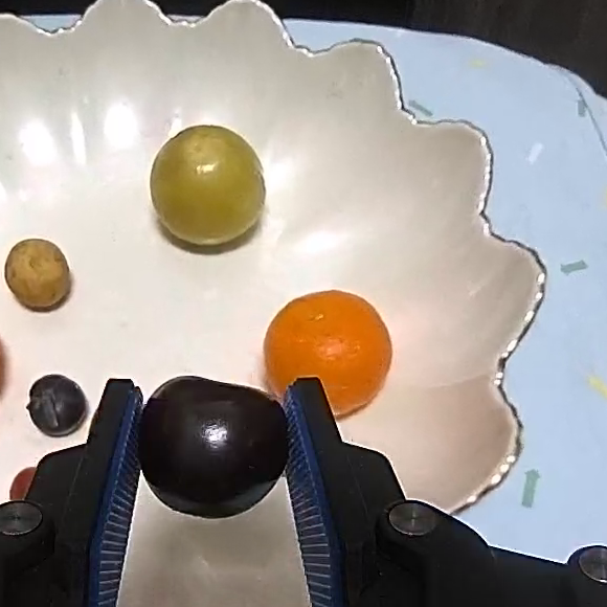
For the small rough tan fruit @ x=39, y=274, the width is 2.7 centimetres.
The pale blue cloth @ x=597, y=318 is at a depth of 24.3 centimetres.
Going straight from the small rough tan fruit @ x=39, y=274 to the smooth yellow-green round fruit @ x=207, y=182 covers 7.4 centimetres.
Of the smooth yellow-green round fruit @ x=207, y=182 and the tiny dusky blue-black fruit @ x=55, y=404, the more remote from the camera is the smooth yellow-green round fruit.
